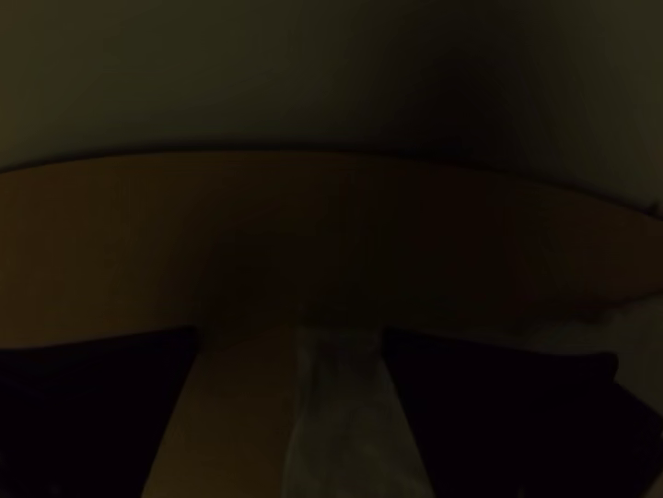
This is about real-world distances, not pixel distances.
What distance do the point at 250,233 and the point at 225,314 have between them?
0.04 meters

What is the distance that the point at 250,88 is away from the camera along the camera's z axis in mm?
141

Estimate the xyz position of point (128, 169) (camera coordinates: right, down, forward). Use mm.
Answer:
(-105, -43, 139)

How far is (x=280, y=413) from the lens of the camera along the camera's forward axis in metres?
0.10

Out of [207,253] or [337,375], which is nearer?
[337,375]

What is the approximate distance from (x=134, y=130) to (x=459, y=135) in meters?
0.20

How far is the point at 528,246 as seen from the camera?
0.15 m

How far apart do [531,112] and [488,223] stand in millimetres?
85

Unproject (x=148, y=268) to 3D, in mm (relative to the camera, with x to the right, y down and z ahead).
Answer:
(-78, 9, 121)

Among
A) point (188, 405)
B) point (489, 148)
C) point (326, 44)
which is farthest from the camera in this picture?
point (489, 148)

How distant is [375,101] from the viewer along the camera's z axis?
15.6 centimetres

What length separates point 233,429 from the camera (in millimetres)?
101

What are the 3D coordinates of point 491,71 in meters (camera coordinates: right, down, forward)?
(0.088, -0.093, 0.134)

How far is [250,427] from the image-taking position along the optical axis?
0.337 ft

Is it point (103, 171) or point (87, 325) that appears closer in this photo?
point (87, 325)

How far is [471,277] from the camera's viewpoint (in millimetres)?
139

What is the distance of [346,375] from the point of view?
106mm

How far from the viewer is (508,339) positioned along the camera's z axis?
11.9 centimetres

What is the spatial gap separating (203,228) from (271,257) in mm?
34

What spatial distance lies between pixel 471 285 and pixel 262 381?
9.9cm

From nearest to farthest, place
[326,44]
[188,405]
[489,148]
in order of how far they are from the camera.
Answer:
[188,405] < [326,44] < [489,148]

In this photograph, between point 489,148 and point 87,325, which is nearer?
point 87,325

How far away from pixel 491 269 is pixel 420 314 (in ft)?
0.15
